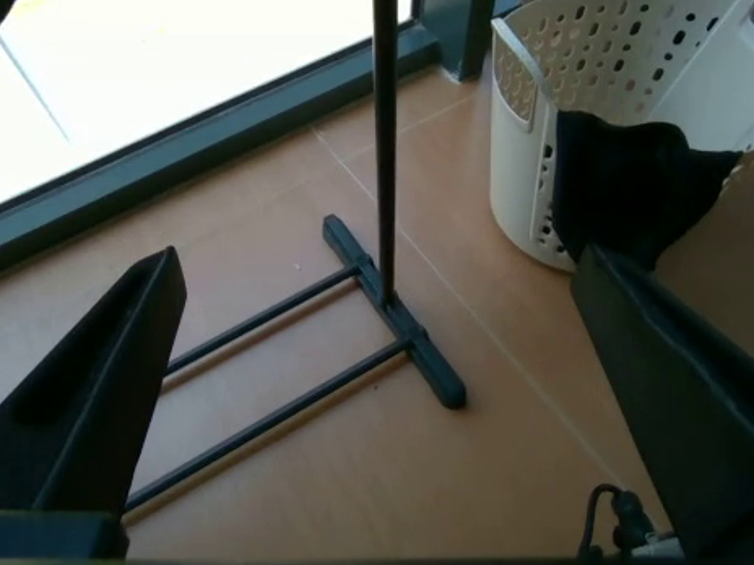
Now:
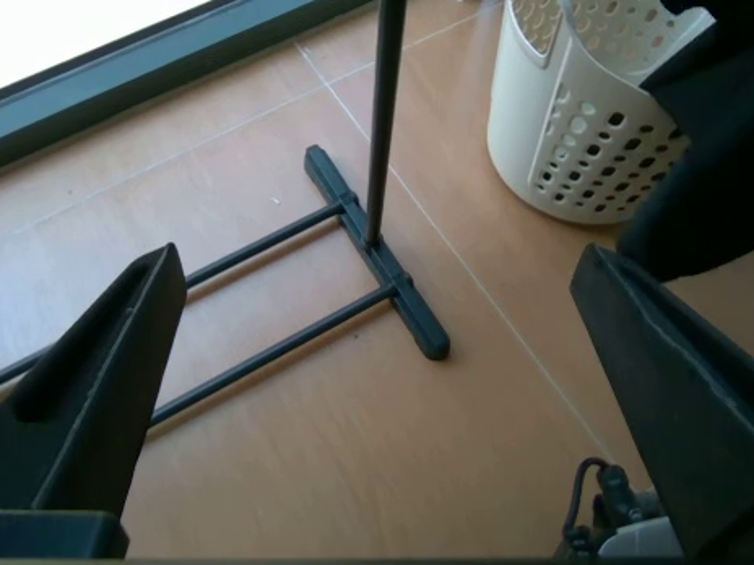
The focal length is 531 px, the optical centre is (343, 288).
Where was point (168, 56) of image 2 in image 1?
[200, 144]
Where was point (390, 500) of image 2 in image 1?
[414, 549]
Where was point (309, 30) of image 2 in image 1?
[324, 116]
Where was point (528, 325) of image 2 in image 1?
[542, 372]
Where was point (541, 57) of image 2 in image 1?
[526, 123]
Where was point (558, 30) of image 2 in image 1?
[536, 95]
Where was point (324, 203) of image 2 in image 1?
[341, 266]
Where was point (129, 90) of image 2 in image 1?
[165, 175]
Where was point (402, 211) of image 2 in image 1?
[414, 271]
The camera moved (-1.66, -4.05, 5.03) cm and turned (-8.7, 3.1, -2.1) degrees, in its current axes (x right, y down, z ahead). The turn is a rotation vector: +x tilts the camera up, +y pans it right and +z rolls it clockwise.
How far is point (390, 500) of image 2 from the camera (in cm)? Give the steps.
Match in image 1: (414, 549)
Lens distortion: small
With the camera's turn undone = (414, 549) rotated by (8.7, -3.1, 2.1) degrees = (374, 456)
Disparity in y = 456 - 500 = -44 px
Pixels from centre = 456 - 288 = 168 px
Depth = (focal length * move down - pixels from centre * move ahead) / disparity = (531 * (-4.05) - 168 * 5.03) / (-44) = (-2150.55 - 845.04) / (-44) = -2995.59 / (-44) = 68.1 cm
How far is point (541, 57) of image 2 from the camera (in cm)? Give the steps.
Match in image 1: (526, 123)
Lens distortion: small
With the camera's turn undone = (526, 123) rotated by (8.7, -3.1, 2.1) degrees = (512, 40)
Disparity in x = 512 - 541 = -29 px
Pixels from centre = 512 - 343 = 169 px
Depth = (focal length * move right - pixels from centre * move ahead) / disparity = (531 * (-1.66) - 169 * 5.03) / (-29) = (-881.46 - 850.07) / (-29) = -1731.53 / (-29) = 59.7 cm
